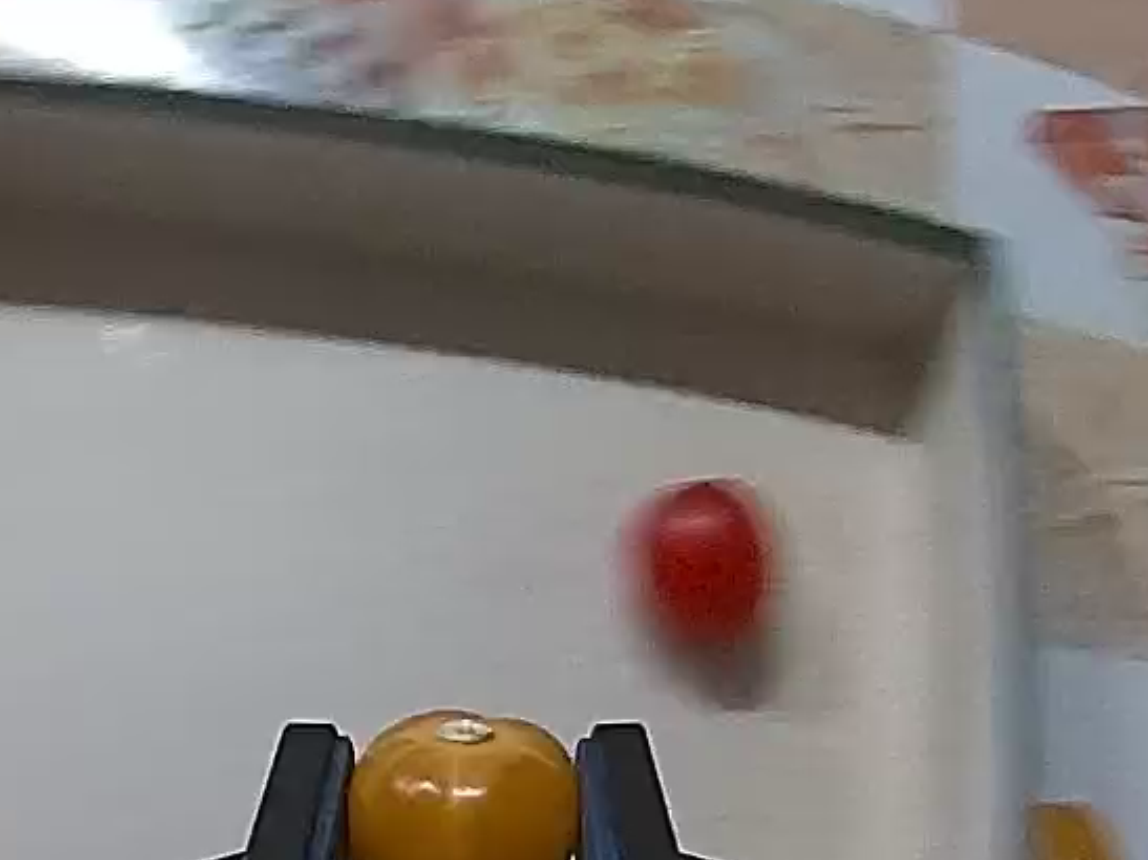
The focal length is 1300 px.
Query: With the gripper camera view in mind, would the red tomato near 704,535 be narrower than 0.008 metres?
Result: No
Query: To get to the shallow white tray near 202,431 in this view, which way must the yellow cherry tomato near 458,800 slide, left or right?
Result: left
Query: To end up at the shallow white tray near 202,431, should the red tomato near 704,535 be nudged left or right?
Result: left
